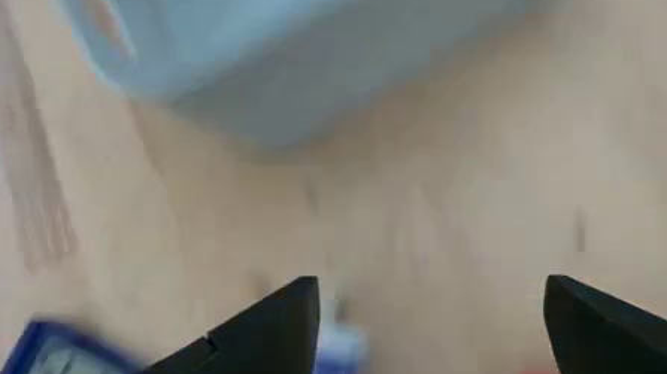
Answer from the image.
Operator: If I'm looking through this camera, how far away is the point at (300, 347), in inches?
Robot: 3.5 inches.
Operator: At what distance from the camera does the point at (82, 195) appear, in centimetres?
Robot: 23.3 centimetres.
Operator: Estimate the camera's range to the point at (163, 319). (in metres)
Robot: 0.209 metres.
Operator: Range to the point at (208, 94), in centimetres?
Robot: 15.5 centimetres.
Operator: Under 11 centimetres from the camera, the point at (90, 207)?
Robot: No.
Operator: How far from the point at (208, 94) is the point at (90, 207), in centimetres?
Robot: 11.1 centimetres.
